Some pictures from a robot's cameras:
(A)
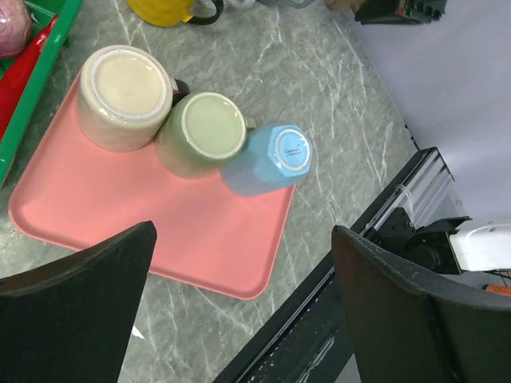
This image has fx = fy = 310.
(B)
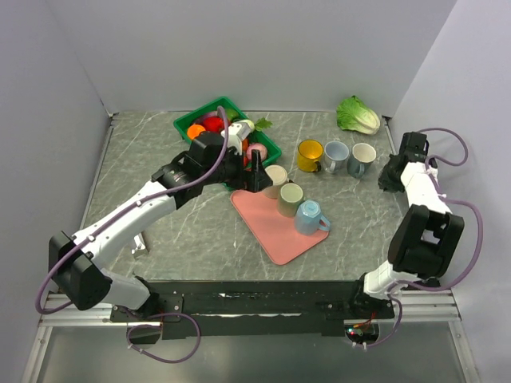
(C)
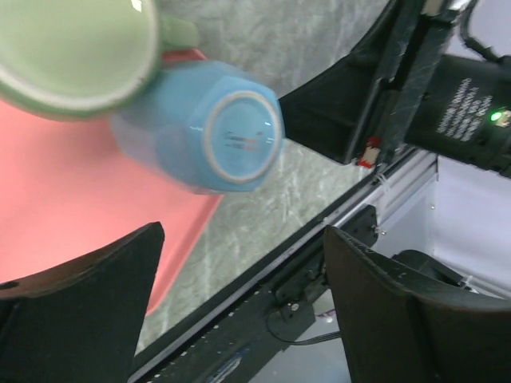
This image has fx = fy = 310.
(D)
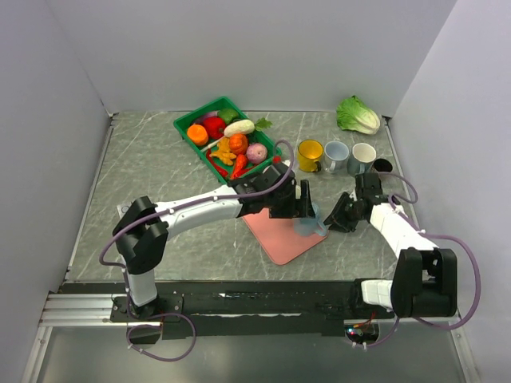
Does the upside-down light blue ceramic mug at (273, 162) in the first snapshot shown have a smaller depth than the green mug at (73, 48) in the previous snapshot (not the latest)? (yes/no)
no
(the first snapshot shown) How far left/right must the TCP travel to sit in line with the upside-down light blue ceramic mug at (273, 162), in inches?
right by 0.9 inches
